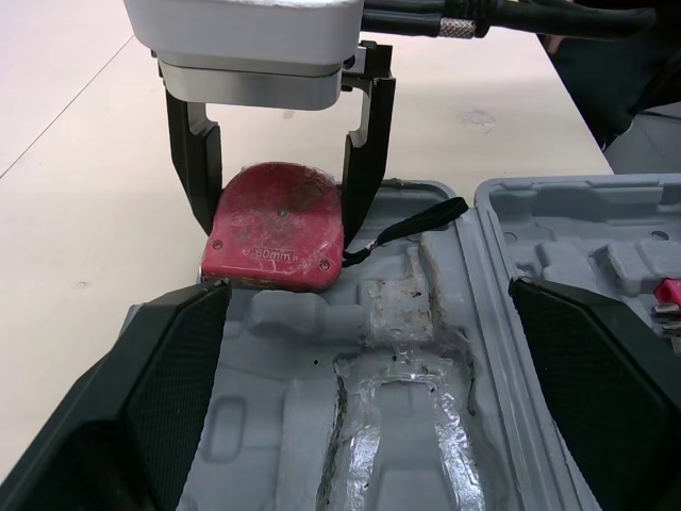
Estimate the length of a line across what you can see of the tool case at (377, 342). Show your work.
Real size ≈ 8.5 cm
Endpoints: (116, 342), (665, 342)
Size in the image = 665 - 116 = 549 px
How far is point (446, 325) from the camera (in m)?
0.16
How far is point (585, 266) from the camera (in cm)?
17.6
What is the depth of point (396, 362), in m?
0.16
